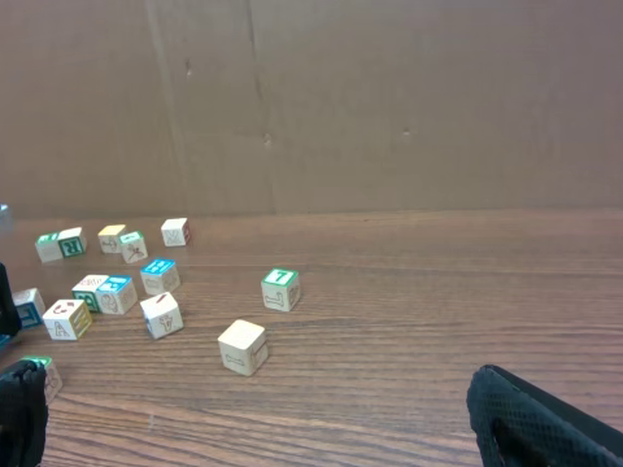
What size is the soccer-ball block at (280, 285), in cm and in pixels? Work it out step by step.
Physical size ≈ 4.2 cm
Edge pixels: (280, 269), (280, 310)
Size in the image = 310 − 269 = 41 px
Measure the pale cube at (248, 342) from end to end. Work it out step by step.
Physical size ≈ 4.6 cm
Edge pixels: (225, 365), (263, 328)
Size in the image = √((263 − 225)² + (365 − 328)²) = 53 px
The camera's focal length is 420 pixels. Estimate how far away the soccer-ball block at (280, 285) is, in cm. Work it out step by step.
Depth = focal length × physical size / size in the image = 420 × 4.2 / 41 = 43.0 cm
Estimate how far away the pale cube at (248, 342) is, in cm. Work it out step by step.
Depth = focal length × physical size / size in the image = 420 × 4.6 / 53 = 36.5 cm
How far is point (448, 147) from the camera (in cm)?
55.2
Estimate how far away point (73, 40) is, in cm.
61.4
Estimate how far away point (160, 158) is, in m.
0.666
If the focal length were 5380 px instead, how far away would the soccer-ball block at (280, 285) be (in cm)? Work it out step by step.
Depth = focal length × physical size / size in the image = 5380 × 4.2 / 41 = 551.1 cm
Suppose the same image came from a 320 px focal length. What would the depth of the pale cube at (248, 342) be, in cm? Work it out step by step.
Depth = focal length × physical size / size in the image = 320 × 4.6 / 53 = 27.8 cm
